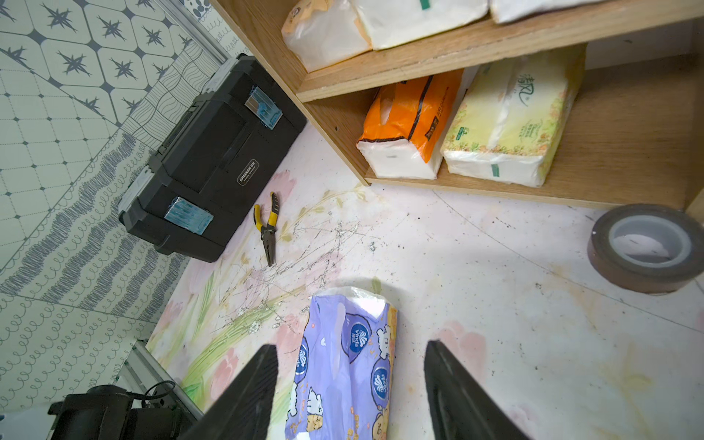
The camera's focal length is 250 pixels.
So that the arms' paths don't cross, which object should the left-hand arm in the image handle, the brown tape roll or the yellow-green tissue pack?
The yellow-green tissue pack
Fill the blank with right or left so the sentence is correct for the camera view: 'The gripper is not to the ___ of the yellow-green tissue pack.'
Right
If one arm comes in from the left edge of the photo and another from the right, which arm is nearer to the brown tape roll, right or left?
Right
